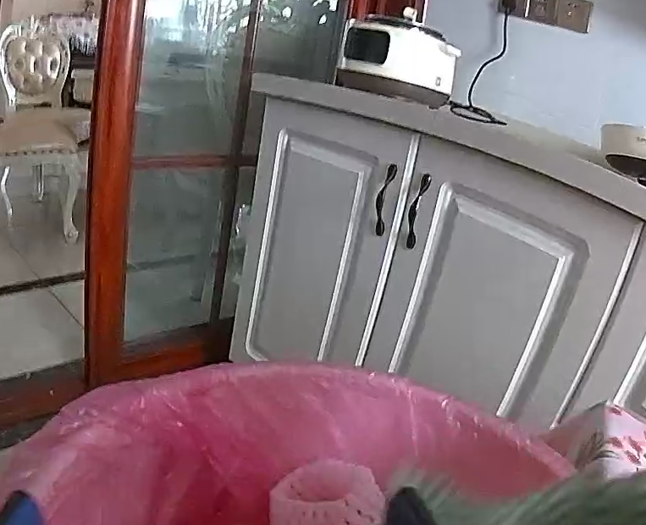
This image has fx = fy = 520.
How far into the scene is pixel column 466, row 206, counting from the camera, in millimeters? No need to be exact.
780
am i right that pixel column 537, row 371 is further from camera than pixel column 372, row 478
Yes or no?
yes
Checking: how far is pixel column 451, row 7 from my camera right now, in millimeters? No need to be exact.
1299
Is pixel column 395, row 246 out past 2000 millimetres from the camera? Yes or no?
no
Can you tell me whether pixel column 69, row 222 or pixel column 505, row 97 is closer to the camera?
pixel column 505, row 97
